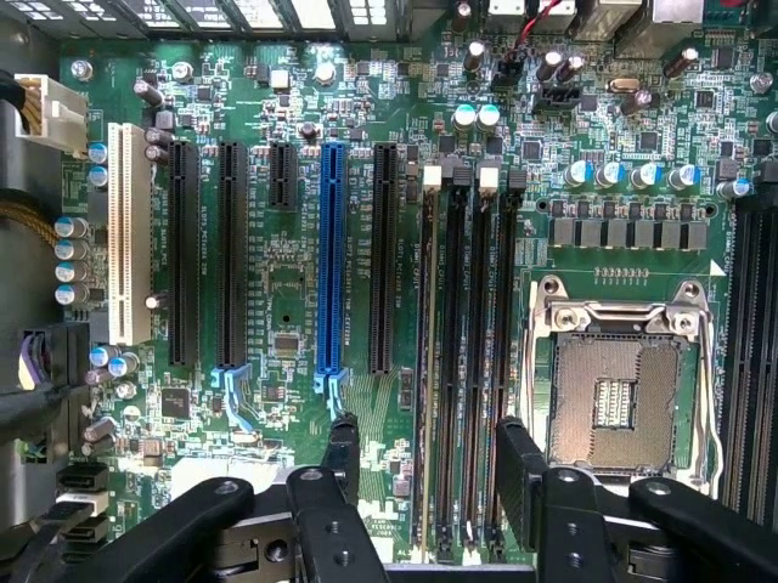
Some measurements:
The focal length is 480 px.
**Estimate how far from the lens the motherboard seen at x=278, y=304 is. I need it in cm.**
The motherboard seen at x=278, y=304 sits about 19.8 cm away.

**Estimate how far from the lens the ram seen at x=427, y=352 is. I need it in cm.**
The ram seen at x=427, y=352 sits about 19.5 cm away.

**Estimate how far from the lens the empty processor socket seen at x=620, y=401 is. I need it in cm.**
The empty processor socket seen at x=620, y=401 sits about 19.4 cm away.

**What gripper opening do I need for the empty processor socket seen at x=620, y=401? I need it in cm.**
4.8 cm

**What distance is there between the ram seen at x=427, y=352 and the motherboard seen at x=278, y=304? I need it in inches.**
Around 2.5 in, point to point.

